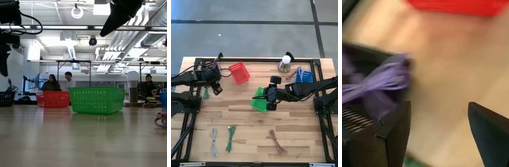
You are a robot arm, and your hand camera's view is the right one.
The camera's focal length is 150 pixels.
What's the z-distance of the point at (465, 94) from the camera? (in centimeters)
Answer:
21.3cm
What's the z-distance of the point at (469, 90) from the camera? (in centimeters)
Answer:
21.2cm
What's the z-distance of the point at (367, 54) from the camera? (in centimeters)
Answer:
21.2cm
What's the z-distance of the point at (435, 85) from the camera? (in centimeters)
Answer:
22.3cm
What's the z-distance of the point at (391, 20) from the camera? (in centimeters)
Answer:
25.0cm
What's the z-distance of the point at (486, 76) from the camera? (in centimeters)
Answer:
20.9cm
